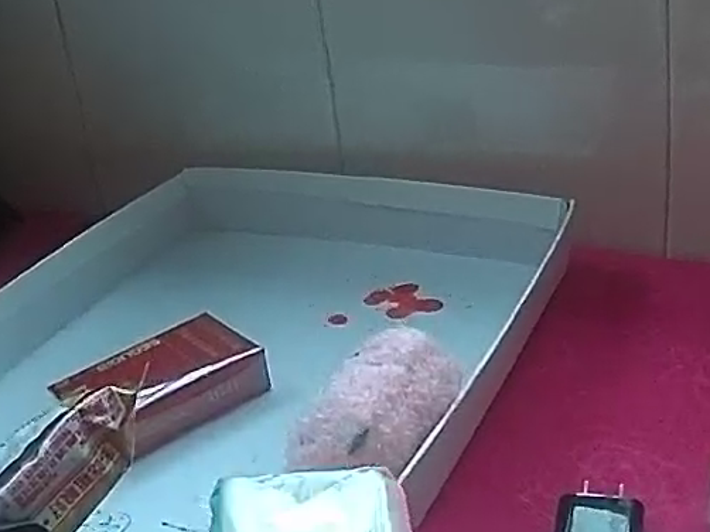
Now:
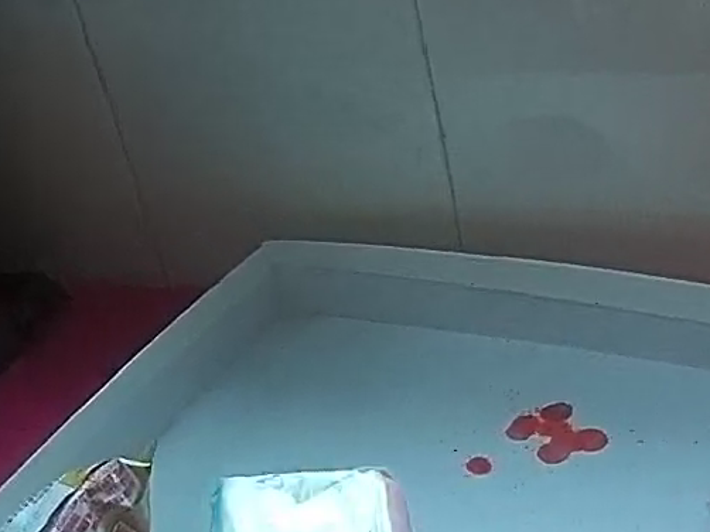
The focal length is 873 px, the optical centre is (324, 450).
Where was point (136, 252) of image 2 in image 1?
[79, 184]
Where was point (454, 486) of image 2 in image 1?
[317, 332]
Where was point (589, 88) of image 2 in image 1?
[446, 45]
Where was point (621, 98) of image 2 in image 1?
[471, 53]
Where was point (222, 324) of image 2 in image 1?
[146, 227]
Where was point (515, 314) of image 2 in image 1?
[381, 224]
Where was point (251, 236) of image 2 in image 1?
[175, 169]
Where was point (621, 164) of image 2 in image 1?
[470, 106]
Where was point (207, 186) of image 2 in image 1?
[143, 126]
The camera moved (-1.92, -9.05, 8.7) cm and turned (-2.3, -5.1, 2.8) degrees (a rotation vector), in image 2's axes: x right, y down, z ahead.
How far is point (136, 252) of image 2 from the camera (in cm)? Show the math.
Match in image 1: (79, 184)
Lens distortion: too large to triangulate
Estimated depth ≈ 52.9 cm
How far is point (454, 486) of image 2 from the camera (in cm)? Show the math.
Match in image 1: (317, 332)
Lens distortion: small
Corrected for the turn = (317, 332) rotated by (2.3, 5.1, -2.8) degrees = (388, 294)
Parallax in y = 294 - 486 = -192 px
Pixels from centre = 294 - 450 = -156 px
Depth = (focal length · move down - pixels from centre · move ahead) / parallax = (873 · (-9.05) - (-156) · 8.7) / (-192) = (-7900.65 - (-1357.2)) / (-192) = -6543.45 / (-192) = 34.1 cm
